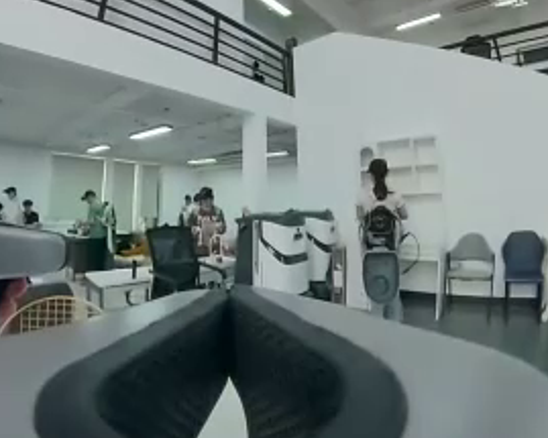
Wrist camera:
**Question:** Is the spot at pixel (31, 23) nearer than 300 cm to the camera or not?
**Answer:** Yes.

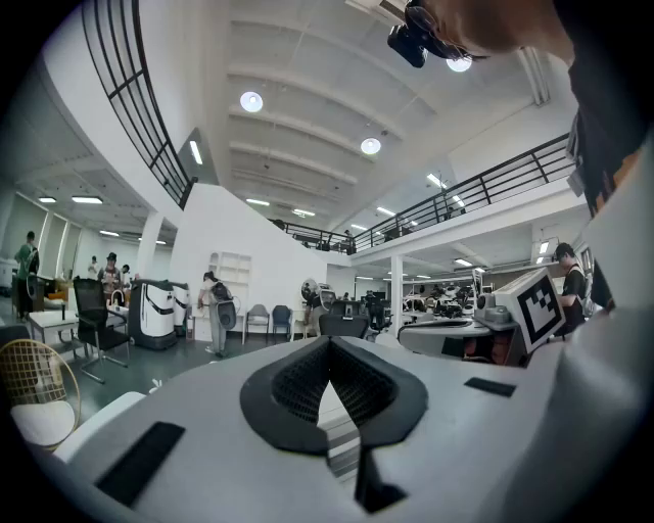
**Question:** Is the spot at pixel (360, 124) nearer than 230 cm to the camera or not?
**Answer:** No.

